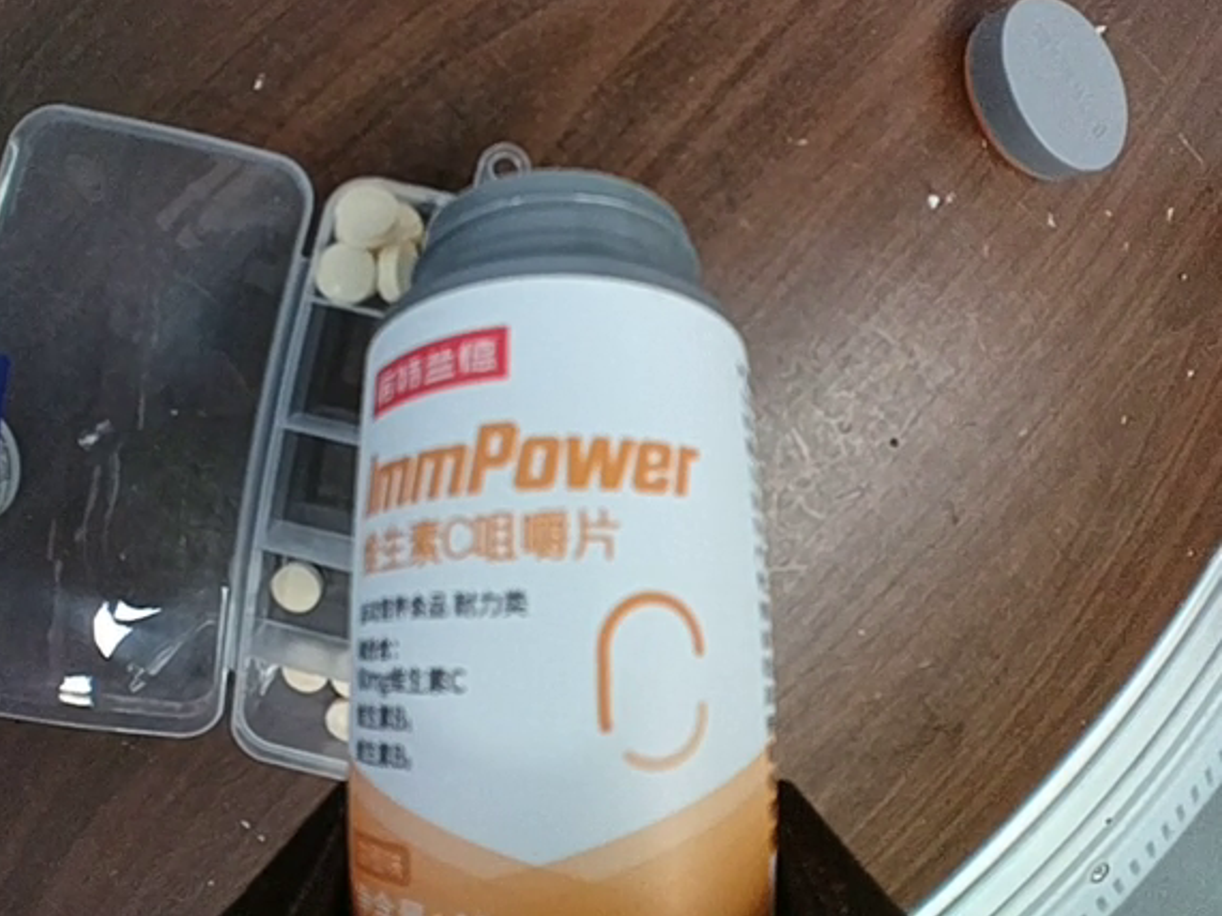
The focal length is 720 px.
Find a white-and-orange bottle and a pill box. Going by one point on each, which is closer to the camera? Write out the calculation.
White-and-orange bottle: at (563, 694), depth ≈ 6.2 cm
Pill box: at (167, 364), depth ≈ 14.6 cm
Depths: 6.2 < 14.6
Closer: white-and-orange bottle
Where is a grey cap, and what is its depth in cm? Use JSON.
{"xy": [1043, 80], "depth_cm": 14.2}
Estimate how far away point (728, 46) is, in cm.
15.0
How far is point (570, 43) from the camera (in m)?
0.146
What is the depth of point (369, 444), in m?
0.081
